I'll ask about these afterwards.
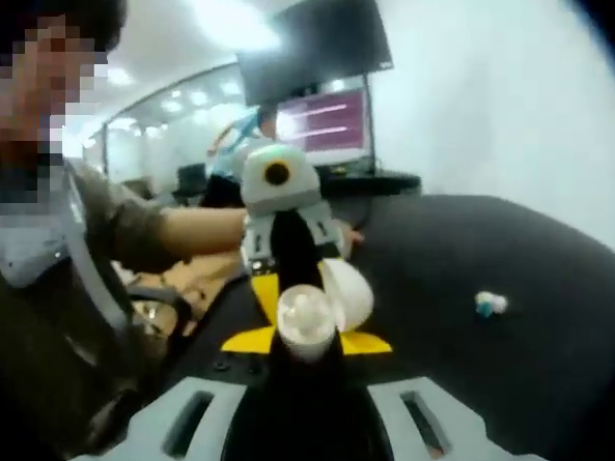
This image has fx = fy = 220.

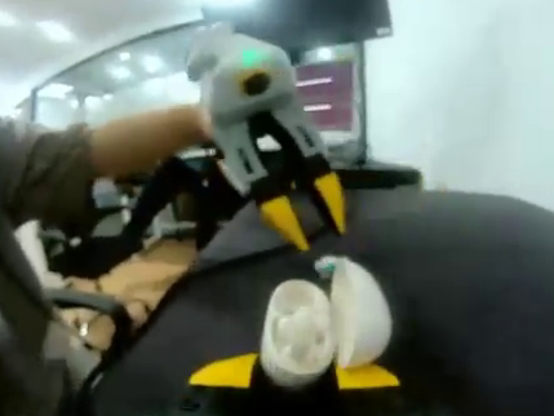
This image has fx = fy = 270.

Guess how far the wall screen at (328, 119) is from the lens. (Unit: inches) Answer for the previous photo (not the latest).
26.3 inches

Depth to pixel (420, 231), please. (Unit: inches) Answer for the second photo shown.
11.9 inches

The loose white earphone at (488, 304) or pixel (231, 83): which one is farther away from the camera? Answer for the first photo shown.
pixel (231, 83)

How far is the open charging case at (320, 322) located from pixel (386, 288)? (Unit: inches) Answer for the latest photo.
4.0 inches

